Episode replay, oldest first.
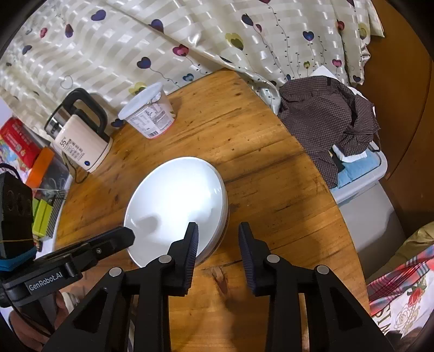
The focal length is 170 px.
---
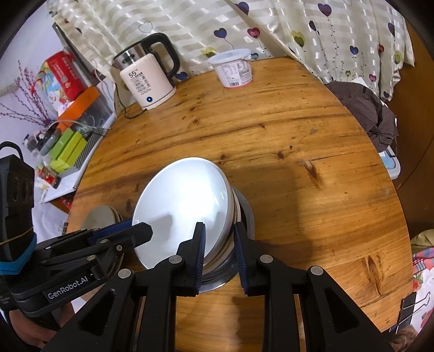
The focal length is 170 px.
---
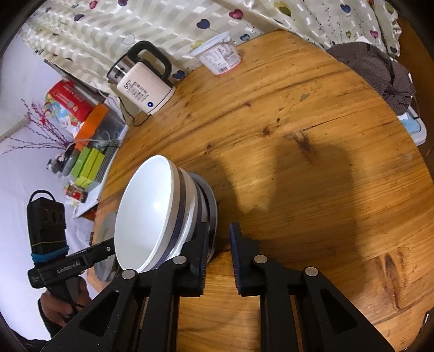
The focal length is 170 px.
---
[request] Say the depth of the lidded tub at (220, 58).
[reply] It's about 0.311m away.
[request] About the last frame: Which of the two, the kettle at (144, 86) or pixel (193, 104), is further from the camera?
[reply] The kettle at (144, 86) is further away.
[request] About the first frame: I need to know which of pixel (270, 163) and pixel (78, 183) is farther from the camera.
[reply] Probably pixel (78, 183).
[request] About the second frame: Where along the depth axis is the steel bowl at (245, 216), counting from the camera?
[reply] Estimated at 0.157m.
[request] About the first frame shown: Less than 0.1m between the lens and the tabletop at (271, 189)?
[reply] Nope
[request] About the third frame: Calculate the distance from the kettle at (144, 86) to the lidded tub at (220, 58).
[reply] Around 0.277m, point to point.
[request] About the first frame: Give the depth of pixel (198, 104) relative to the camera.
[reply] It's 0.345m away.
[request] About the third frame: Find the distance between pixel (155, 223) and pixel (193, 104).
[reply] Looks like 0.295m.
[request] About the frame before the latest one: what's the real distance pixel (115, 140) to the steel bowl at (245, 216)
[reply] Close to 0.520m.
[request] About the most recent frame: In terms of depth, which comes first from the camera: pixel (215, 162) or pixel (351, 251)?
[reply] Pixel (351, 251) is nearer the lens.
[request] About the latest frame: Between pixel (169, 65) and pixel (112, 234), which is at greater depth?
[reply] Looks like pixel (169, 65).
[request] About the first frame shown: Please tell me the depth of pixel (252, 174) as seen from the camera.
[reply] About 0.196m from the camera.
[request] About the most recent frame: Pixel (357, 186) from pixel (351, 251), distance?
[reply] The distance is about 0.056m.
